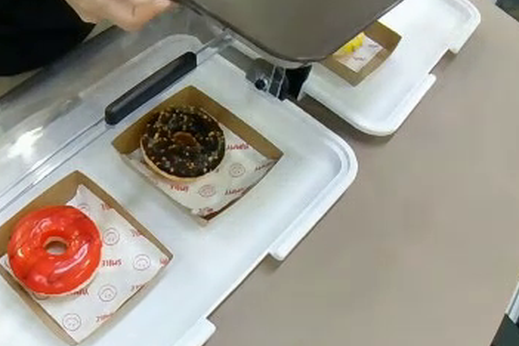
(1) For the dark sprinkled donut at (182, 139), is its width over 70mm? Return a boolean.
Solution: true
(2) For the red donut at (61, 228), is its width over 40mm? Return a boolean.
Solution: true
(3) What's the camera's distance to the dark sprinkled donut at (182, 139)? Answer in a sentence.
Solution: Its depth is about 571mm.
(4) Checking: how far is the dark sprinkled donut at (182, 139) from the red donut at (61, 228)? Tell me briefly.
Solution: Roughly 166mm.
